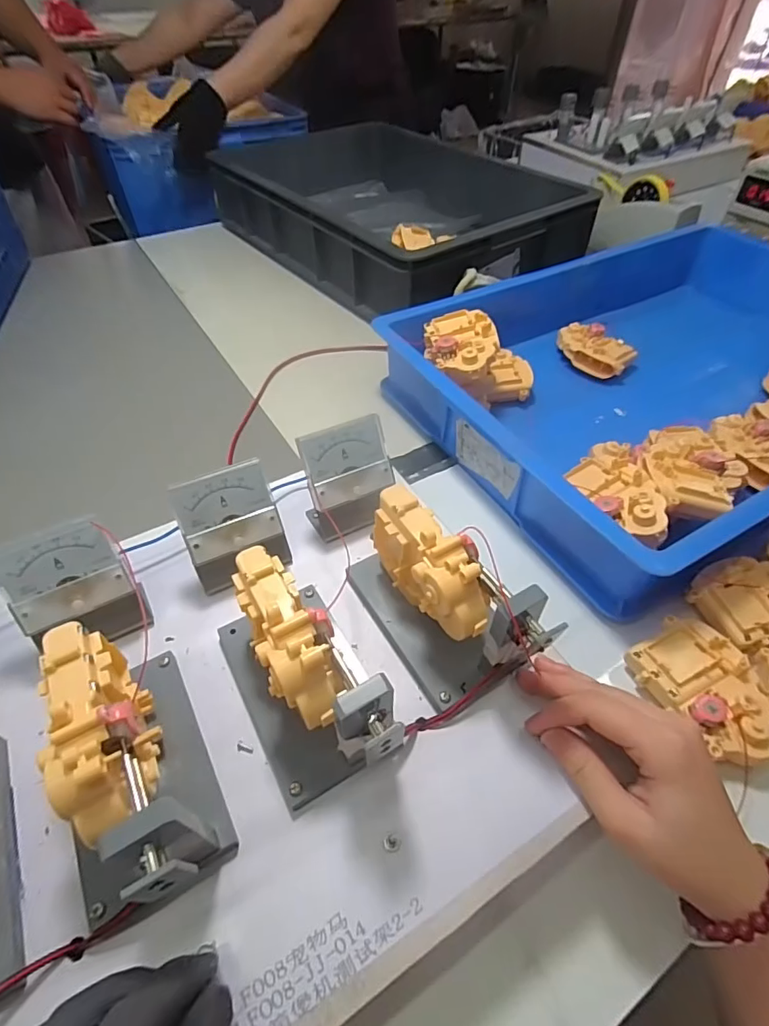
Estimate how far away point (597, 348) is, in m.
0.632
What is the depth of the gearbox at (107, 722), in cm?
24.8
